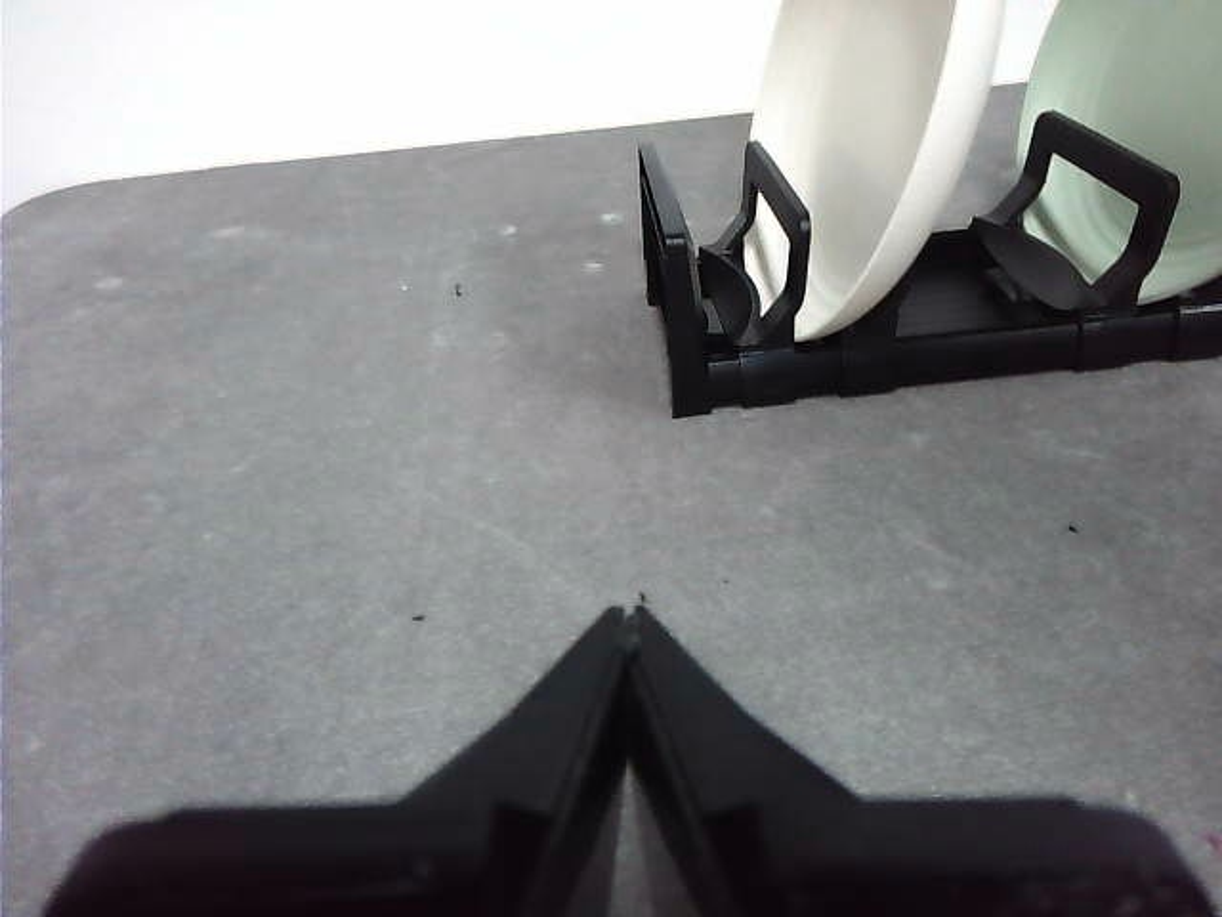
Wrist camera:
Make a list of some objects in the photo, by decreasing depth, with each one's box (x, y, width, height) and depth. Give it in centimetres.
- light green plate: [1018, 0, 204, 302]; 39.0 cm
- white plate: [745, 0, 259, 340]; 36.8 cm

